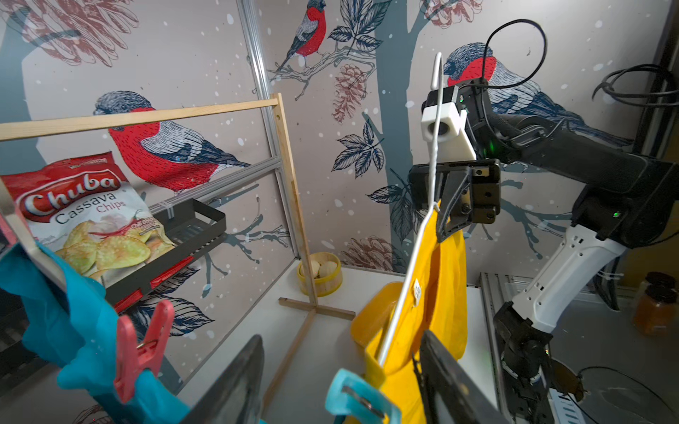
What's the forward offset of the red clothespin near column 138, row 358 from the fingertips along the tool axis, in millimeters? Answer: Approx. 17 millimeters.
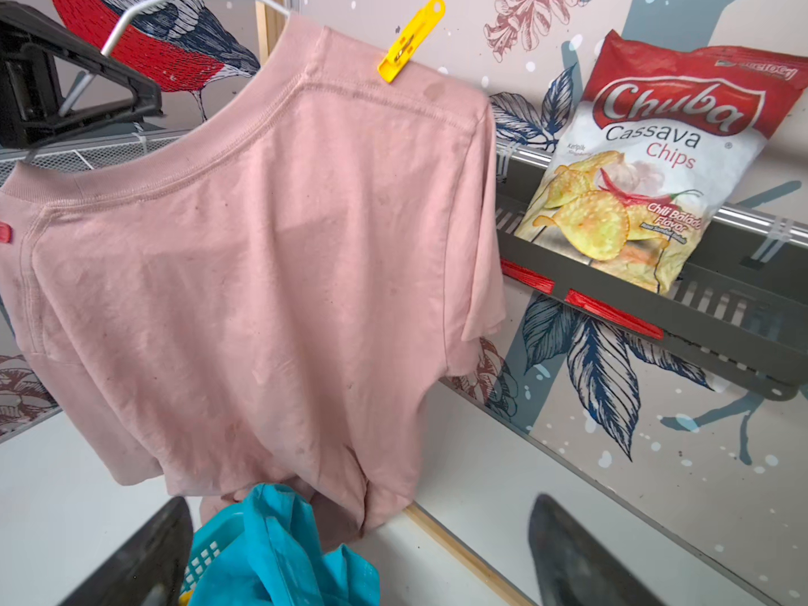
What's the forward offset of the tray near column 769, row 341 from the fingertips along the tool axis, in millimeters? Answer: Approx. 199 millimeters.
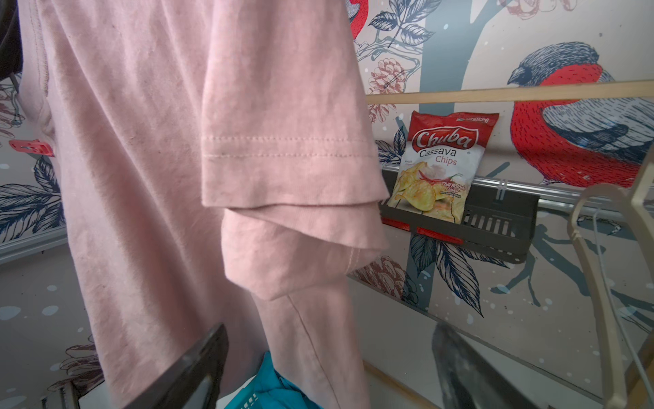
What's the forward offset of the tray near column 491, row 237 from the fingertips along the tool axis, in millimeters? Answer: Approx. 283 millimeters.
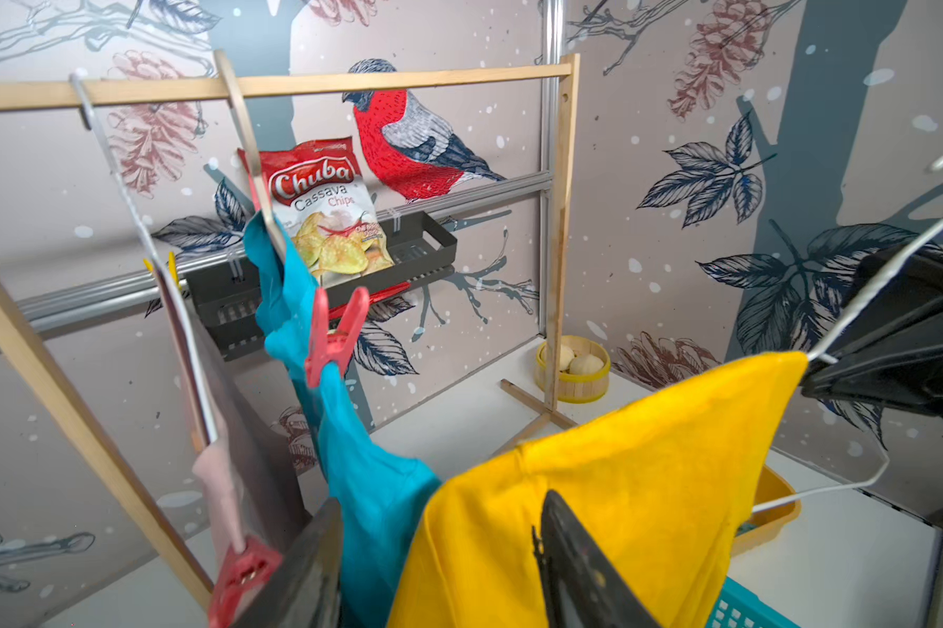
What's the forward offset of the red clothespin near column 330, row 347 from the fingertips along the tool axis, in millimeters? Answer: Approx. 79 millimeters.
